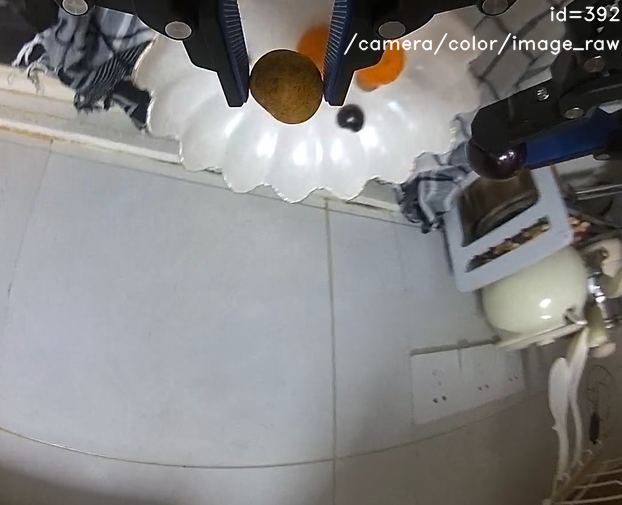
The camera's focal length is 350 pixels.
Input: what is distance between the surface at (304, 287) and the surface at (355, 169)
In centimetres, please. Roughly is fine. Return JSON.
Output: {"estimate_cm": 14}
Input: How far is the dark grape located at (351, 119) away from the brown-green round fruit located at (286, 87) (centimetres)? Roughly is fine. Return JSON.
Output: {"estimate_cm": 24}
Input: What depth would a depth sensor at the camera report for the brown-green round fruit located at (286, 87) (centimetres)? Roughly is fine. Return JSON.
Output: {"estimate_cm": 11}
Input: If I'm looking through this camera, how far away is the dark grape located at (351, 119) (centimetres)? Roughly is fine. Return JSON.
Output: {"estimate_cm": 33}
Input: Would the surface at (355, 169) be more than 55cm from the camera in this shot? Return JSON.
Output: {"estimate": false}
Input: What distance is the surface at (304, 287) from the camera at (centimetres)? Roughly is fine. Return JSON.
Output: {"estimate_cm": 38}
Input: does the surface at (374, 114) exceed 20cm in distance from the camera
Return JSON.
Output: {"estimate": true}
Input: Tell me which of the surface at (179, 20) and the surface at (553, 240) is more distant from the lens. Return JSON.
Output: {"estimate": "surface at (553, 240)"}
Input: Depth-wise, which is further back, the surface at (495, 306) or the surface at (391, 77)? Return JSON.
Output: {"estimate": "surface at (495, 306)"}
